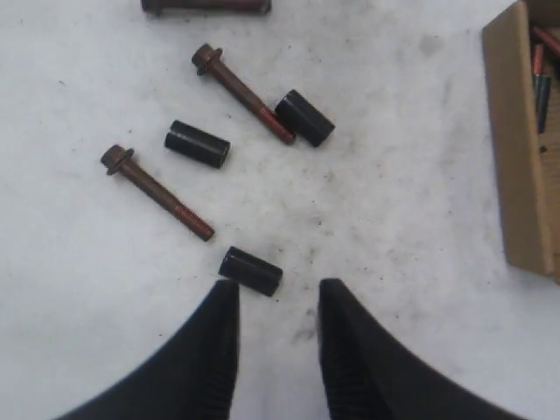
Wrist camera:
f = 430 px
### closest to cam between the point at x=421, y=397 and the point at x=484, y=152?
The point at x=421, y=397

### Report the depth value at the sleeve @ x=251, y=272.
23.9 cm

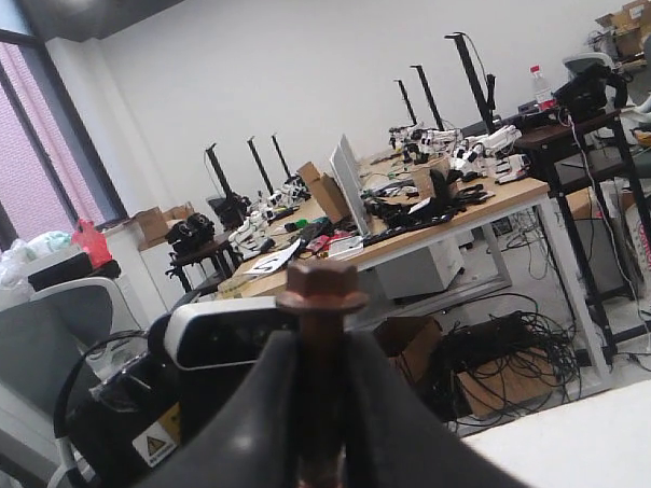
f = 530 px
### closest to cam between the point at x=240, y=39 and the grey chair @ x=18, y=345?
The grey chair @ x=18, y=345

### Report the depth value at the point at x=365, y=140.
467.8 cm

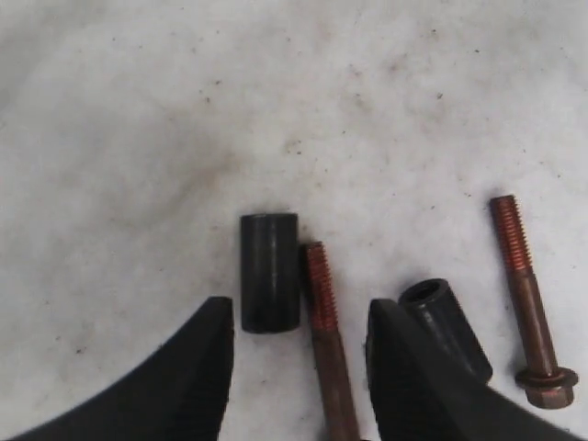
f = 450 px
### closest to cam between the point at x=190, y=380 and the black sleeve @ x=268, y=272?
The point at x=190, y=380

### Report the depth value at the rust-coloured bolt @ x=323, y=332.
13.9 cm

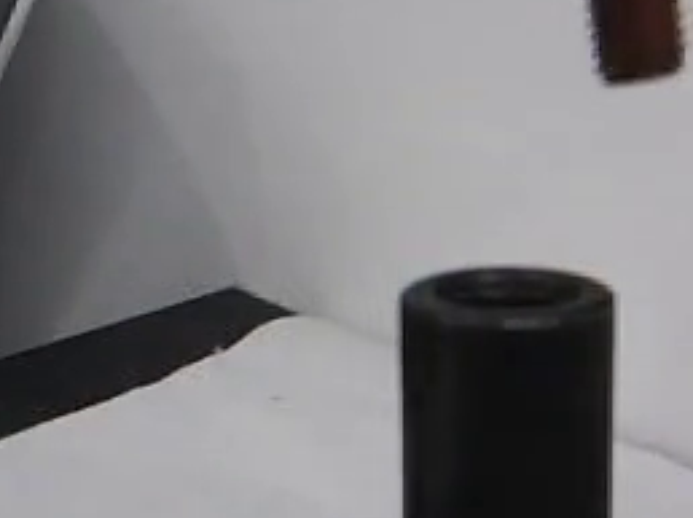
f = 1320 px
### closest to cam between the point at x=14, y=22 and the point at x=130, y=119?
The point at x=14, y=22

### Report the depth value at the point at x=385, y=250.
79.7 cm

